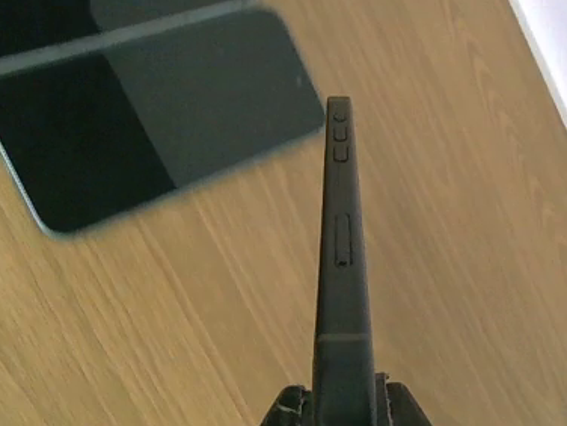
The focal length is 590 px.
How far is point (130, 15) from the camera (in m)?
0.256
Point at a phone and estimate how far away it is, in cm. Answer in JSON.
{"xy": [121, 127], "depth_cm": 24.7}
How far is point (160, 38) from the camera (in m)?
0.262
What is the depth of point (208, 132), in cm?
26.7
